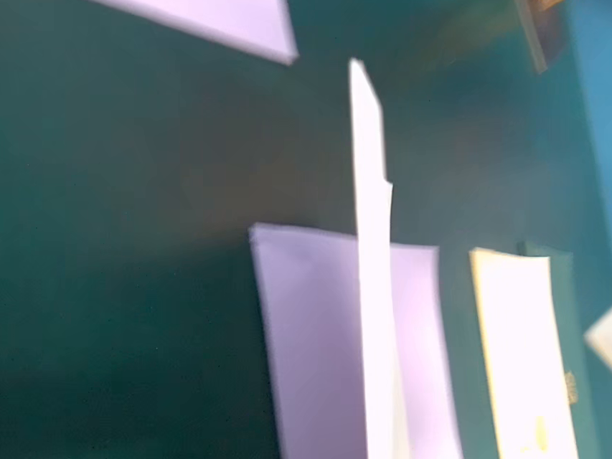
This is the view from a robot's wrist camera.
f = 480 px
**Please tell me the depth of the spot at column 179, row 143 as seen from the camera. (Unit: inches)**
5.9

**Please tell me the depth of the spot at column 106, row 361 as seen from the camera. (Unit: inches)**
4.7

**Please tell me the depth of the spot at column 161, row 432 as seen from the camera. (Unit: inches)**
4.8

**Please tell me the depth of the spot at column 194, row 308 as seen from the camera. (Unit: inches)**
5.4

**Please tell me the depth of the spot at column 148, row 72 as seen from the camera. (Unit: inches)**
5.9

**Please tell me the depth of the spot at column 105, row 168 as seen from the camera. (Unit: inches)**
5.2

